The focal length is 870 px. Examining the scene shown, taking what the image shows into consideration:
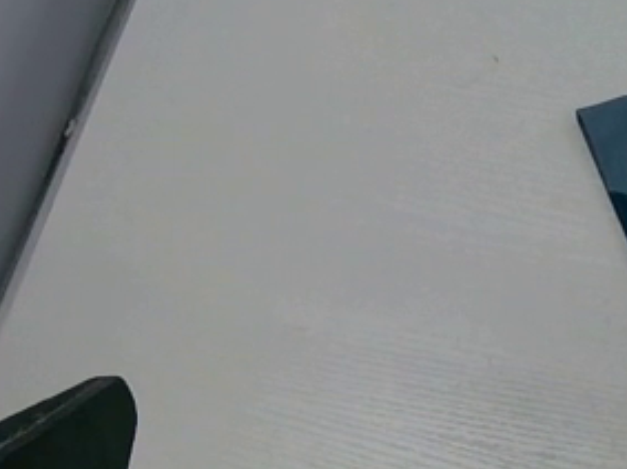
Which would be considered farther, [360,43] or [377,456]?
[360,43]

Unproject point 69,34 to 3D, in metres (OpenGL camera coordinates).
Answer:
(-0.127, 0.105, -0.486)

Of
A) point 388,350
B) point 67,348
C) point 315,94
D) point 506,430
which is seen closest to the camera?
point 506,430

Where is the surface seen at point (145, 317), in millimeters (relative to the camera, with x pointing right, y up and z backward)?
(-76, -39, -407)

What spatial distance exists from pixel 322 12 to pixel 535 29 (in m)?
0.109

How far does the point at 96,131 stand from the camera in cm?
45.3

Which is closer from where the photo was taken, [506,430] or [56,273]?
[506,430]

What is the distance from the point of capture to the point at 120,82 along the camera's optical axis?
0.463 metres

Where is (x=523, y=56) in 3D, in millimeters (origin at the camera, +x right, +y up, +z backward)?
(104, 87, -422)

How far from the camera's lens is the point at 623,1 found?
0.424 metres

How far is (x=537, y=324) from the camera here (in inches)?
14.51

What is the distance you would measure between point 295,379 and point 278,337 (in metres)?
0.021

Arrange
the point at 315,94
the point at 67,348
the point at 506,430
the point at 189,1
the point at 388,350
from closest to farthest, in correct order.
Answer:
1. the point at 506,430
2. the point at 388,350
3. the point at 67,348
4. the point at 315,94
5. the point at 189,1

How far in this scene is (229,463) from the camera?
1.220ft

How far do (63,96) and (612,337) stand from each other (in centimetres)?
30.9

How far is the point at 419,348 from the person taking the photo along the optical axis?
375 mm

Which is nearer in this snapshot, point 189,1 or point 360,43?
point 360,43

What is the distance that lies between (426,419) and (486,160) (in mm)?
126

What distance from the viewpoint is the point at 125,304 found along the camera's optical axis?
1.350ft

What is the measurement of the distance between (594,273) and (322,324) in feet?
0.404

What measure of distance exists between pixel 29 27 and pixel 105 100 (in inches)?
2.05

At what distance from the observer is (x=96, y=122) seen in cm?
45.6

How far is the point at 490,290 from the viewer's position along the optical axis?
1.243ft
